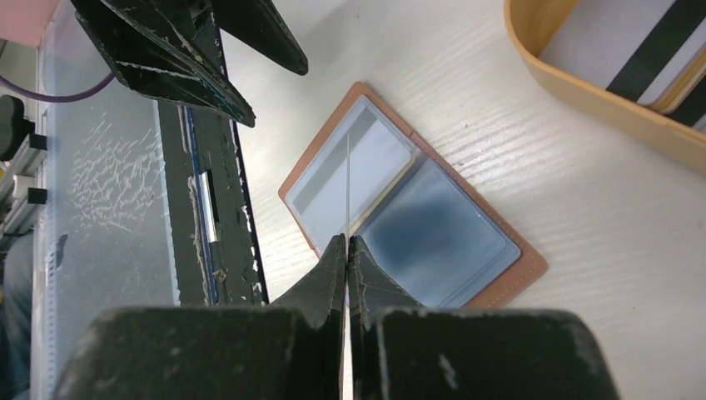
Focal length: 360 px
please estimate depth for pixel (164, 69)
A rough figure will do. 20cm
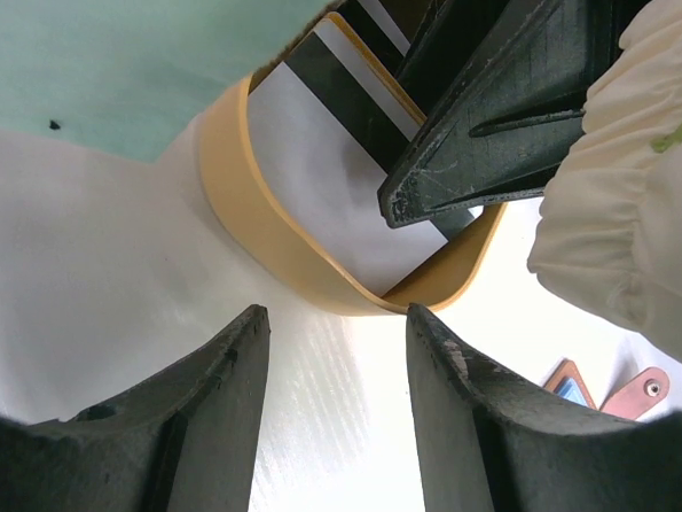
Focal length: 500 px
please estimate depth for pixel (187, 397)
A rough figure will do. 8cm
